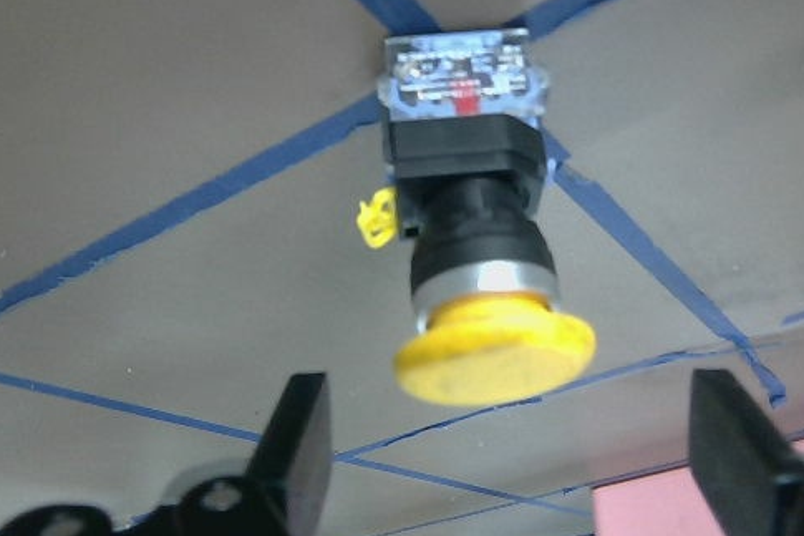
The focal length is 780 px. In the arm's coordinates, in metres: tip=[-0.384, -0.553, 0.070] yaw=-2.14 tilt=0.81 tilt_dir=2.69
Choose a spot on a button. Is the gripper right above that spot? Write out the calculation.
Button: at (483, 226)
Where the gripper would land: (510, 393)
Error right in the picture ≈ -0.003 m
Error up in the picture ≈ 0.033 m
Picture right, in the arm's axes = (cos(yaw), sin(yaw)) = (cos(-2.14), sin(-2.14)) = (-0.539, -0.842)
Picture up, in the arm's axes = (-sin(yaw), cos(yaw)) = (0.842, -0.539)
Move = error right · picture right + error up · picture up = -0.003 · (-0.539, -0.842) + 0.033 · (0.842, -0.539) = (0.029, -0.015) m
New position = tip + move = (-0.384, -0.553) + (0.029, -0.015) = (-0.355, -0.568) m
Length of the move = √(0.029² + (-0.015)²) = 0.033 m
Lined up (within 0.02 m)? 0.033 ≥ 0.02, so no
